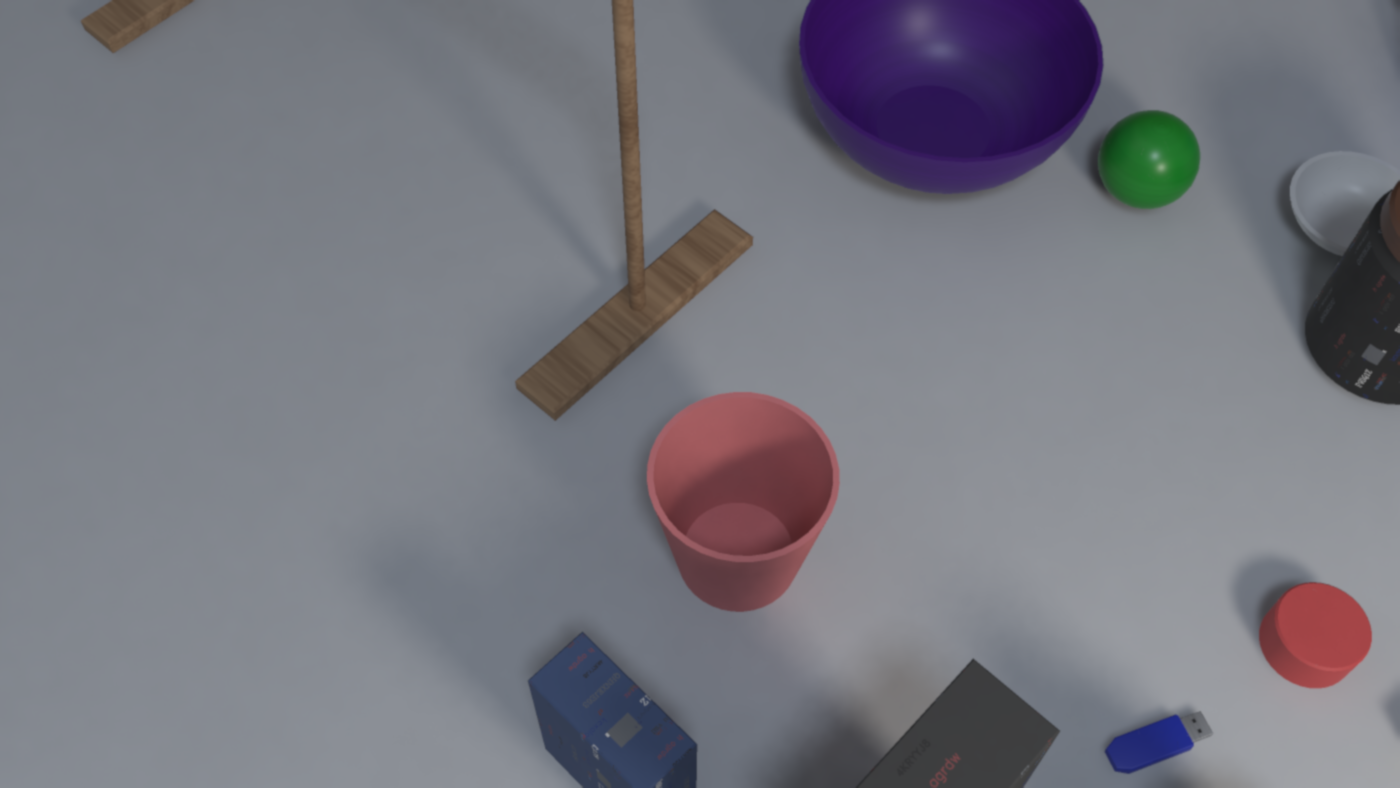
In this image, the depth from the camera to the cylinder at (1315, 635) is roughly 27.9 inches.
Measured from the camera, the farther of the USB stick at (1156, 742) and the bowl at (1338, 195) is the bowl.
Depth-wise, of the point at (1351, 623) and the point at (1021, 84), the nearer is the point at (1351, 623).
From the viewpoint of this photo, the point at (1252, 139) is 35.6 inches away.
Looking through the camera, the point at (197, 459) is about 30.9 inches away.
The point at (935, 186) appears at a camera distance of 32.5 inches.
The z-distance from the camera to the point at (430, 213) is 34.3 inches.
